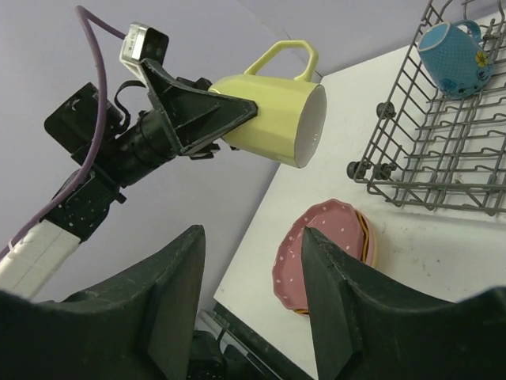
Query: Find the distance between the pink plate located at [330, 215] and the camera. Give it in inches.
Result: 23.8 inches, roughly.
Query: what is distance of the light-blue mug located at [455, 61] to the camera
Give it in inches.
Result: 20.1 inches from the camera.
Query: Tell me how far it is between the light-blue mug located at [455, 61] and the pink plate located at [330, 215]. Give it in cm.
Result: Straight line: 30.8 centimetres.
